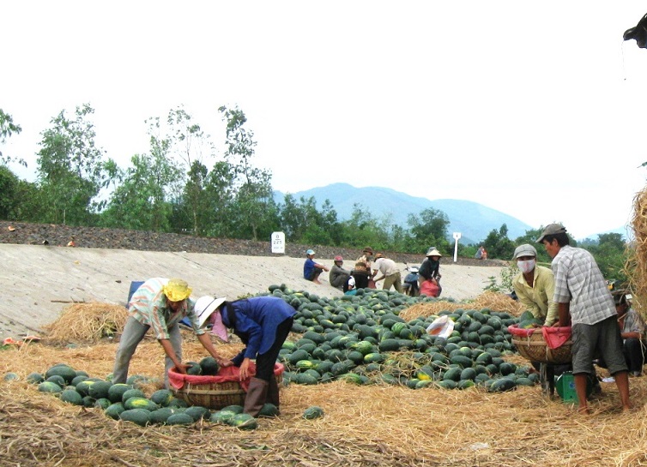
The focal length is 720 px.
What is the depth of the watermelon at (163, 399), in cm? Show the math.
Edges: (152, 394), (169, 404)
Actual size ≈ 18.7 cm
Size in pixels = sqrt((169 - 152)^2 + (404 - 394)^2) = 20 px
Depth = focal length * actual size / size in pixels = 720 * 18.7 / 20 = 673.2 cm
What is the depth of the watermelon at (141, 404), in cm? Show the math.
Edges: (123, 403), (158, 406)
Actual size ≈ 31.0 cm
Size in pixels = sqrt((158 - 123)^2 + (406 - 403)^2) = 35 px
Depth = focal length * actual size / size in pixels = 720 * 31.0 / 35 = 637.7 cm
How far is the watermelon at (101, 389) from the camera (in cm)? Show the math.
Edges: (88, 389), (109, 389)
Actual size ≈ 19.2 cm
Size in pixels = 109 - 88 = 21 px
Depth = focal length * actual size / size in pixels = 720 * 19.2 / 21 = 658.3 cm
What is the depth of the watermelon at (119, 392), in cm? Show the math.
Edges: (109, 387), (132, 387)
Actual size ≈ 21.1 cm
Size in pixels = 132 - 109 = 23 px
Depth = focal length * actual size / size in pixels = 720 * 21.1 / 23 = 660.5 cm
